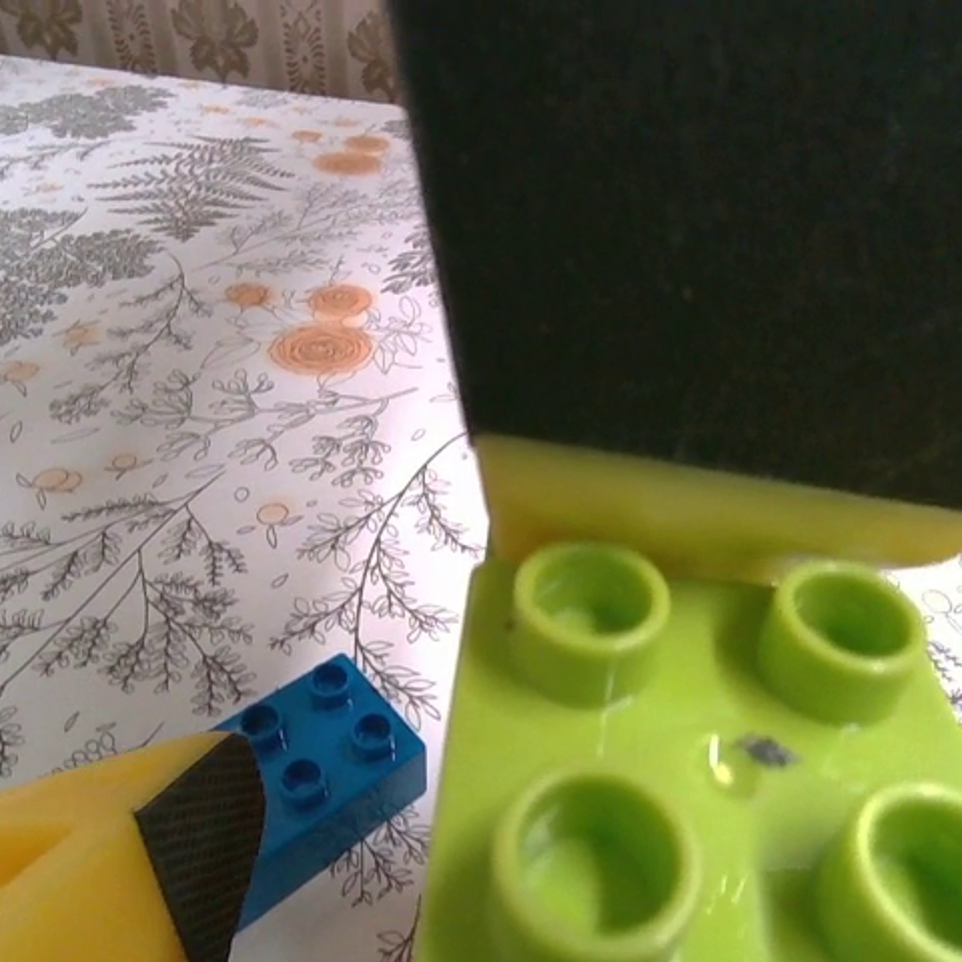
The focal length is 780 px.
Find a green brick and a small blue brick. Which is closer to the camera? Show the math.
Green brick: pixel (700, 770), depth ≈ 5.8 cm
Small blue brick: pixel (339, 756), depth ≈ 15.7 cm
Depths: 5.8 < 15.7
Closer to the camera: green brick
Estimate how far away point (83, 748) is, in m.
0.17
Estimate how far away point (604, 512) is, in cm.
5.1
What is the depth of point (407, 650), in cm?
20.2
